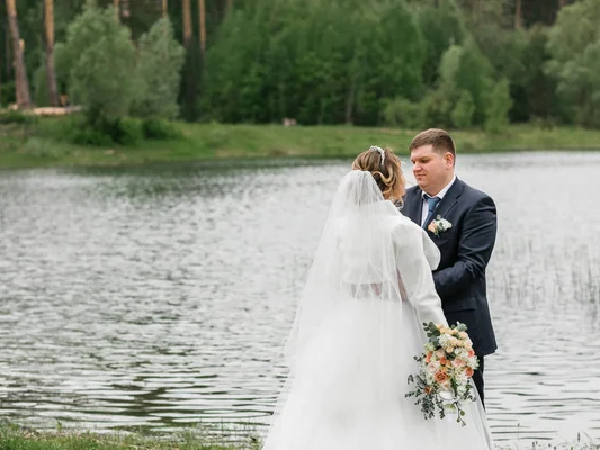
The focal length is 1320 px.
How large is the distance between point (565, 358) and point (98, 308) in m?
9.05

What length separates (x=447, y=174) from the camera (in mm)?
7935

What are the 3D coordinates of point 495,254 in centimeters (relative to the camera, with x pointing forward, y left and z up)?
(2872, -427, -65)

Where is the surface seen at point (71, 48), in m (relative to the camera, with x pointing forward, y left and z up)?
(77.42, 13.42, 10.35)

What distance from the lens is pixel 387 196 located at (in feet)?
25.5

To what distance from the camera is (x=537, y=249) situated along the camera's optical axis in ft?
99.1

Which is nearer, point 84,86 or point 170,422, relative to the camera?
point 170,422

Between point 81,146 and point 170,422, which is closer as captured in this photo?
point 170,422

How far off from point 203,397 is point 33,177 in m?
48.6

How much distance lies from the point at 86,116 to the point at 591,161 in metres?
28.6

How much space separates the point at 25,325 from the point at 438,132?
14404mm

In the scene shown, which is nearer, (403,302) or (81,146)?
(403,302)

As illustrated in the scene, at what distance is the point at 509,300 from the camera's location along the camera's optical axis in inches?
880

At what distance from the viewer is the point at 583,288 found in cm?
2327

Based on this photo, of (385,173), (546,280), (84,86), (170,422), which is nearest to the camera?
(385,173)

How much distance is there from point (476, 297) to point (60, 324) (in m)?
14.2

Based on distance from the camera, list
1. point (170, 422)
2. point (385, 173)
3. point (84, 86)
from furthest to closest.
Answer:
point (84, 86), point (170, 422), point (385, 173)

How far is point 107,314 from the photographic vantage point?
73.2ft

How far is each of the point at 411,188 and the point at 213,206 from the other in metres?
37.4

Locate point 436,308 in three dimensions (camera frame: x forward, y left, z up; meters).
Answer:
(7.66, -0.79, -0.49)

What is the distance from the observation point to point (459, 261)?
786 cm

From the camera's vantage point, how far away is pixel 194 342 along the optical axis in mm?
19145

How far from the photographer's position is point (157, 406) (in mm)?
14364
